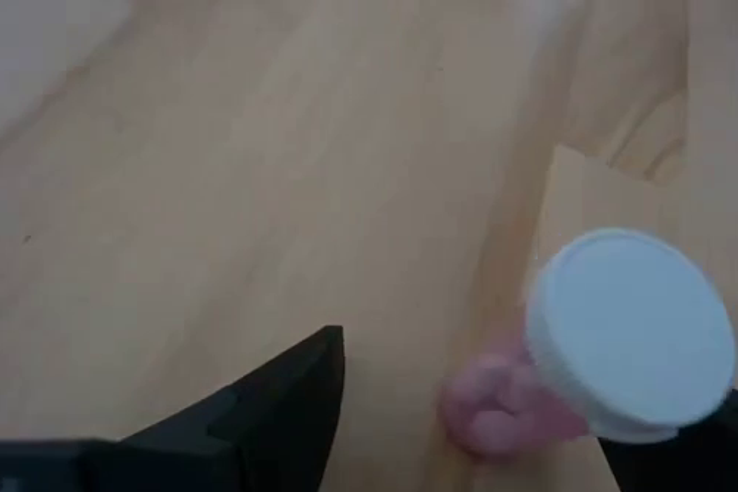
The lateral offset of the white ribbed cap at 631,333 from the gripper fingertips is 1.6 cm to the right.
